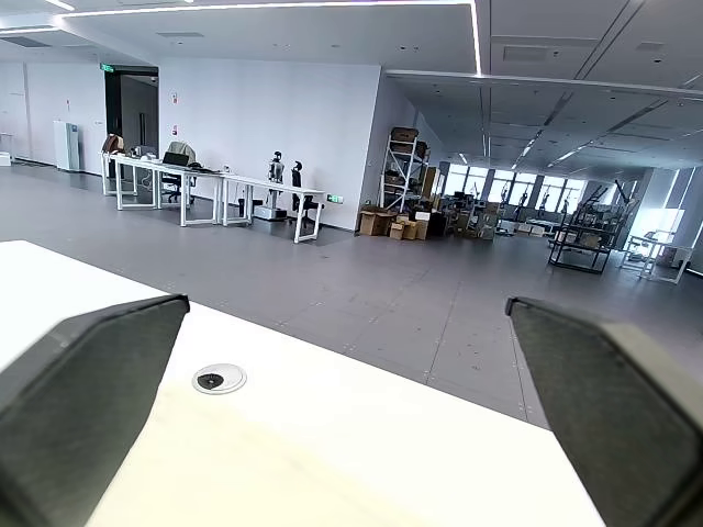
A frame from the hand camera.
For pixel (51,501) versus pixel (510,472), the deeper object is pixel (510,472).
Pixel (198,452) sits 29.5cm from the camera.
From the look of it, pixel (215,351) is 44.3cm from the camera.
From the lens, pixel (87,484) is about 5.8cm away.
Pixel (604,428) appears at a camera distance of 6.0cm.
Pixel (576,405) has a depth from the camera of 6.8cm.
A string stretched from pixel (198,452) to pixel (51,501) would measure 28.5cm.
The direct distance between pixel (510,472) and pixel (87,484) works out to 35.9cm.
